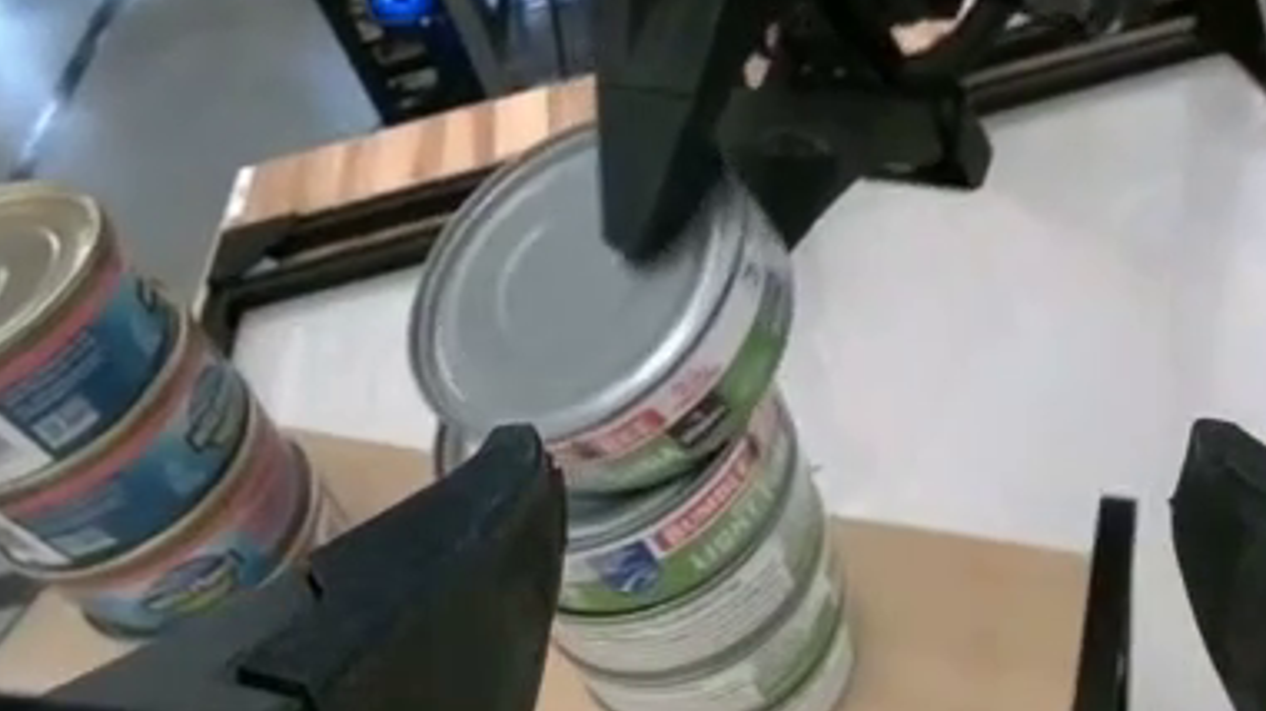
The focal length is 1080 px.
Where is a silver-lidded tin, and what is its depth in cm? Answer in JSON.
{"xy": [576, 340], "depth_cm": 22.6}
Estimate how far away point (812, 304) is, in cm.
65.9
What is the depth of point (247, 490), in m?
0.338
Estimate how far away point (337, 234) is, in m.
0.778
